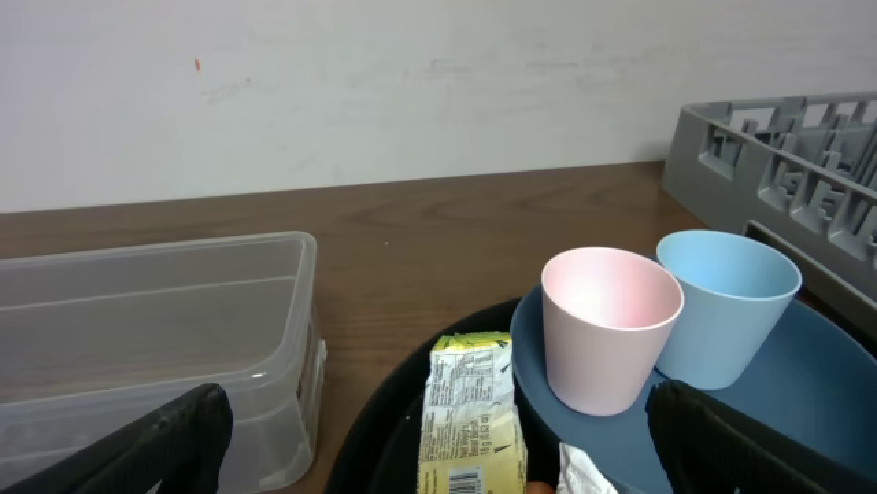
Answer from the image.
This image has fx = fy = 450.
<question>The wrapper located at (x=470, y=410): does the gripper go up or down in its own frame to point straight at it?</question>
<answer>down</answer>
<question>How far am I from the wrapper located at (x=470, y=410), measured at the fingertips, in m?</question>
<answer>0.149</answer>
